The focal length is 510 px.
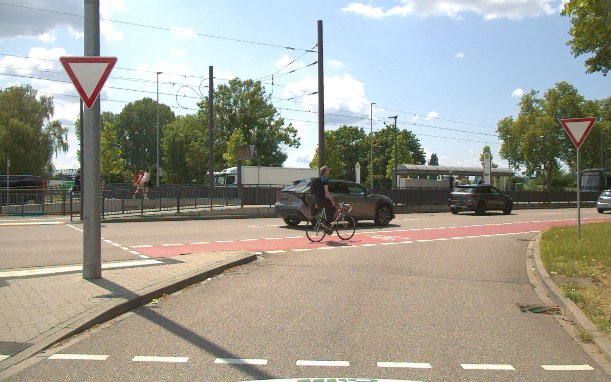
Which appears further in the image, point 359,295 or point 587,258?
point 587,258

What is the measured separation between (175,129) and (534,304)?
74490 mm

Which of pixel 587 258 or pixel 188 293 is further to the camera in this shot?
pixel 587 258

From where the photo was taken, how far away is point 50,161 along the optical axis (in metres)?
71.4

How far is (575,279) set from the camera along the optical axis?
798 cm

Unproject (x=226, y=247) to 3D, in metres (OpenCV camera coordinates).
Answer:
(-1.99, 1.35, 12.16)

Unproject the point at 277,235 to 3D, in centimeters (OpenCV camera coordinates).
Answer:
(-97, 131, 1505)

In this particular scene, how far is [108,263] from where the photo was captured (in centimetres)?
957

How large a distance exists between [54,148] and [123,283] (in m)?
67.0

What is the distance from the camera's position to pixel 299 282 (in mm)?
8127

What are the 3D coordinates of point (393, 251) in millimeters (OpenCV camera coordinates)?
(1930, 1399, 11940)

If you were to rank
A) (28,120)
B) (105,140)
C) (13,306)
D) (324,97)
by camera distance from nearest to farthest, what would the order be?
(13,306), (324,97), (105,140), (28,120)

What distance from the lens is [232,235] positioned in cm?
1472

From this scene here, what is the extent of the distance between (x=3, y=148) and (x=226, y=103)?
27.6 meters

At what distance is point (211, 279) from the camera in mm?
8264

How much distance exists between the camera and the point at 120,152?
4827 cm

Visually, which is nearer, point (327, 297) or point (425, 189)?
point (327, 297)

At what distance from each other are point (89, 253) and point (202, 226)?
6.78 meters

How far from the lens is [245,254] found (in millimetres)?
10381

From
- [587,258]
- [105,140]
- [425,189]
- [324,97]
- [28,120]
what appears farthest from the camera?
[28,120]

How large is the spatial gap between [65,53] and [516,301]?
24.3 feet

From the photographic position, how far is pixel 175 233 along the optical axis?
1497 cm

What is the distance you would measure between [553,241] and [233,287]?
860 cm
